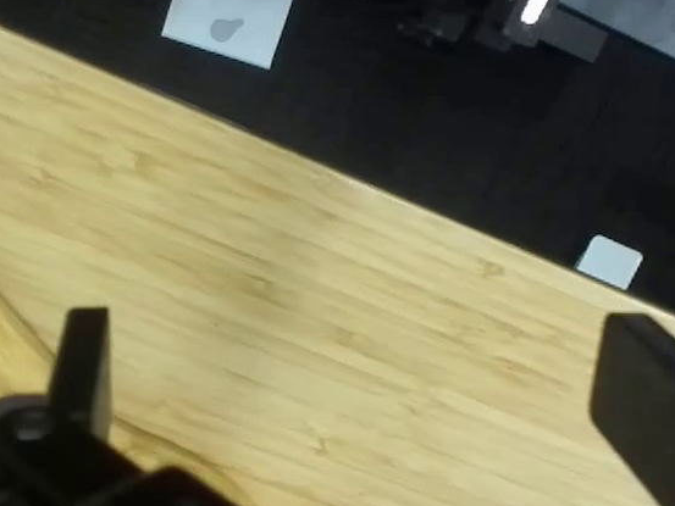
In camera coordinates, the spot at (523, 465) has a depth of forty centimetres.
The distance between the camera and the spot at (160, 231) comes out to thirty-three centimetres.
The distance from the camera to the spot at (660, 331) is sixteen centimetres.
